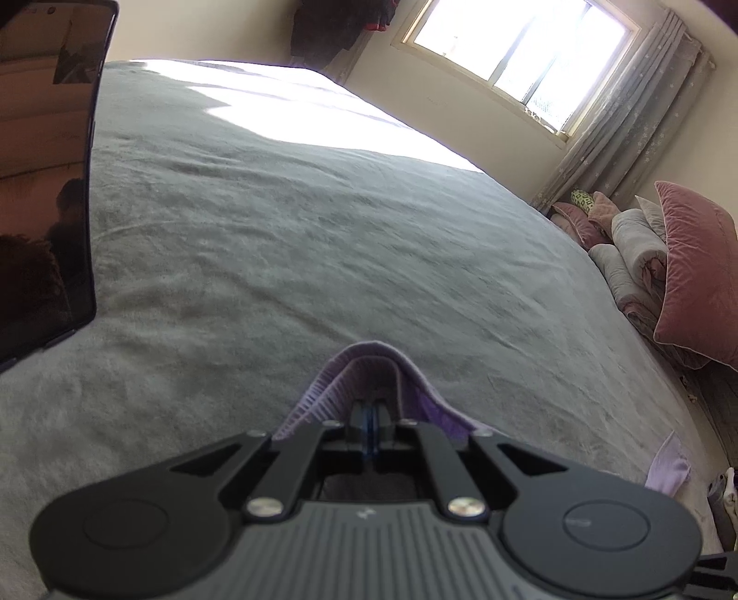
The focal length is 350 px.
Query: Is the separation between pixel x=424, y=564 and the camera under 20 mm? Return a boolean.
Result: False
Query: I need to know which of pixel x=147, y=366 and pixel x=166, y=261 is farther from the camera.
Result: pixel x=166, y=261
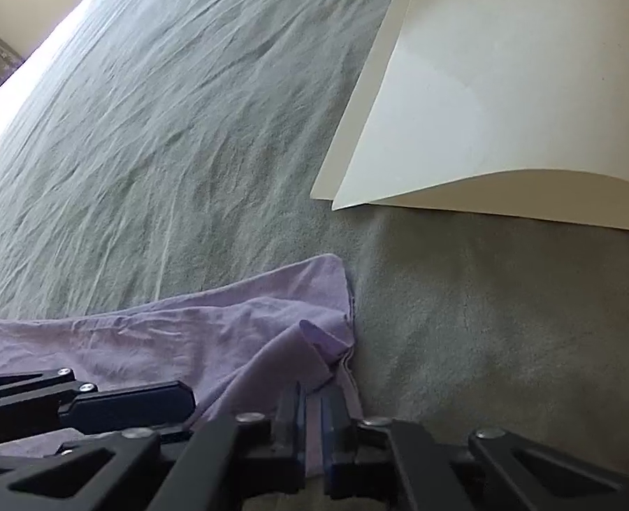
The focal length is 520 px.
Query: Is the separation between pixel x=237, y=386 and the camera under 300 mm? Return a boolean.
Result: True
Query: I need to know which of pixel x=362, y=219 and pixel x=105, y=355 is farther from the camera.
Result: pixel x=105, y=355
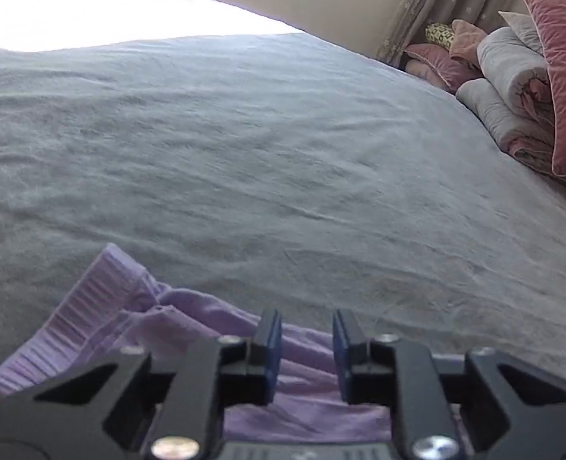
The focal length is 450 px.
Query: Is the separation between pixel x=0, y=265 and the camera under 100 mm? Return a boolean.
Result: False
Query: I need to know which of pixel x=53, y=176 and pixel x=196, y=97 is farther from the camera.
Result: pixel x=196, y=97
